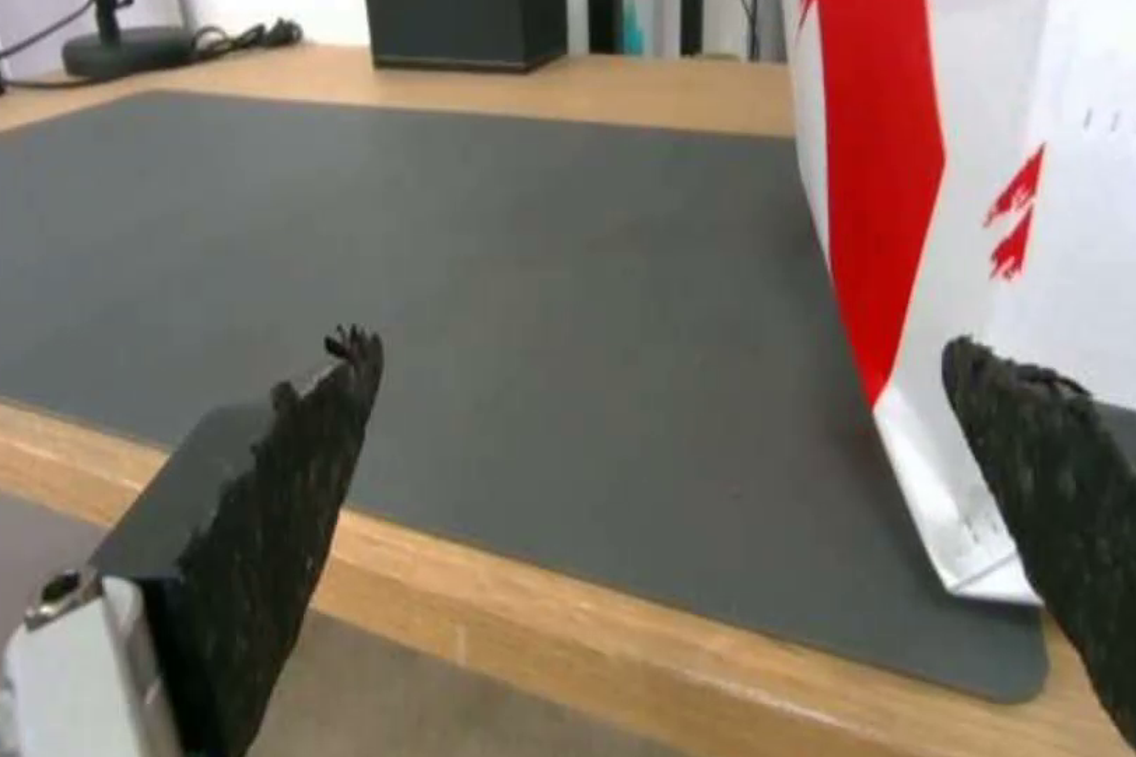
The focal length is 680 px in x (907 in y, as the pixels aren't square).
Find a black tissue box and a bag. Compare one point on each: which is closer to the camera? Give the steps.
Black tissue box: at (449, 9), depth ~ 74.6 cm
Bag: at (1033, 37), depth ~ 15.4 cm
Comparison: 15.4 < 74.6
Closer: bag
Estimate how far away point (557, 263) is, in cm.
37.9
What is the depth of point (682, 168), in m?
0.486
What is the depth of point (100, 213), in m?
0.456
